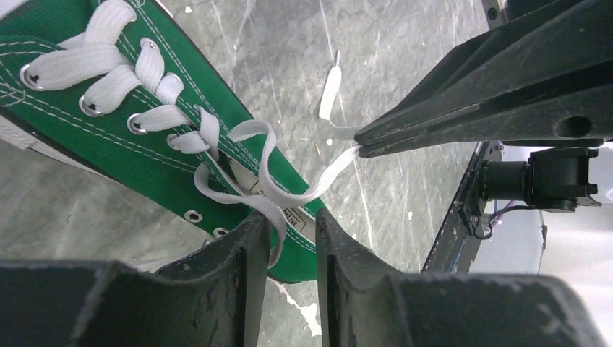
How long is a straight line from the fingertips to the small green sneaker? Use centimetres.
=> 8.6
